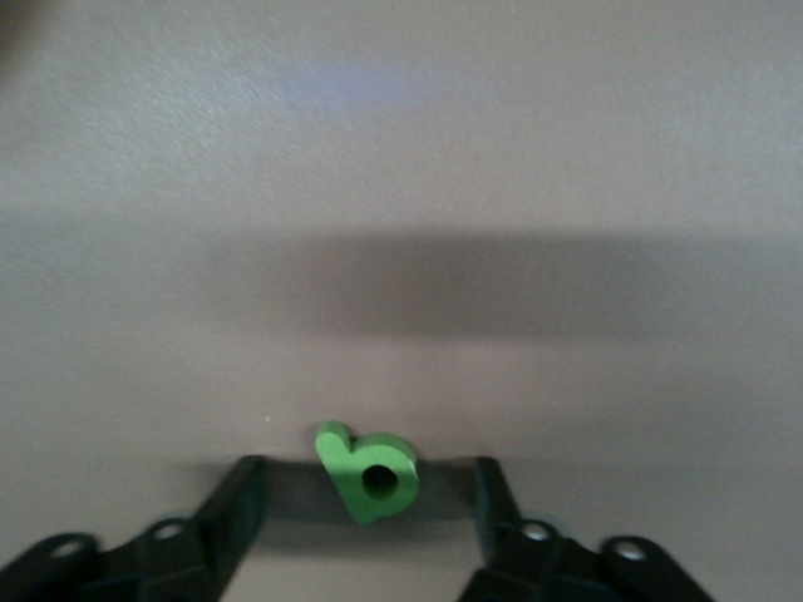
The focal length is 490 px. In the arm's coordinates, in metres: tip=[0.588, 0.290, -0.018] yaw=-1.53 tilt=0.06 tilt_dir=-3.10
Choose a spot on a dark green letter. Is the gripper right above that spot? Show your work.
Dark green letter: at (373, 474)
Where the gripper would land: (372, 479)
Error right in the image ≈ 0.001 m
Error up in the image ≈ 0.009 m
Image right, in the arm's axes = (cos(yaw), sin(yaw)) = (cos(-1.53), sin(-1.53)) = (0.041, -0.999)
Image up, in the arm's axes = (-sin(yaw), cos(yaw)) = (0.999, 0.041)
Move = error right · image right + error up · image up = 0.001 · (0.041, -0.999) + 0.009 · (0.999, 0.041) = (0.009, -0.001) m
Target = tip + move = (0.588, 0.290) + (0.009, -0.001) = (0.597, 0.289) m
Length of the move = √(0.009² + (-0.001)²) = 0.009 m
Lined up (within 0.02 m)? 0.009 < 0.02, so yes
